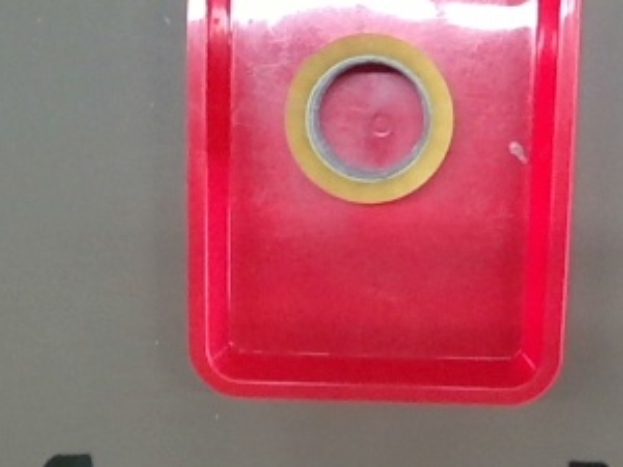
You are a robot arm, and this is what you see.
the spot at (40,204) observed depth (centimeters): 61.4
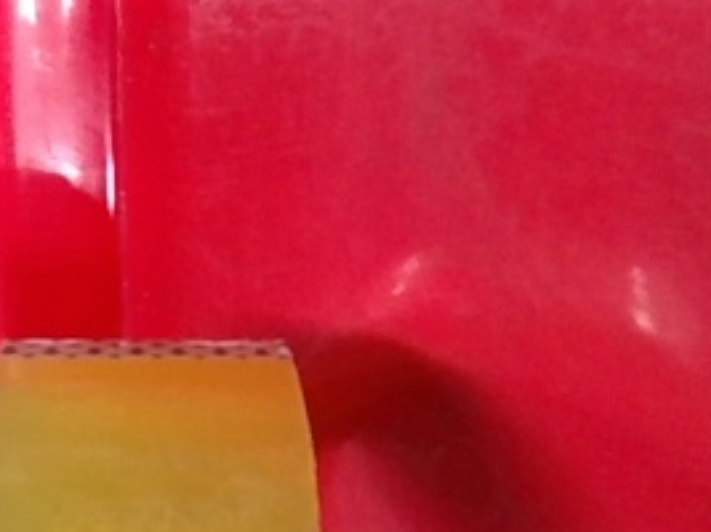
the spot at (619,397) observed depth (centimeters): 16.3
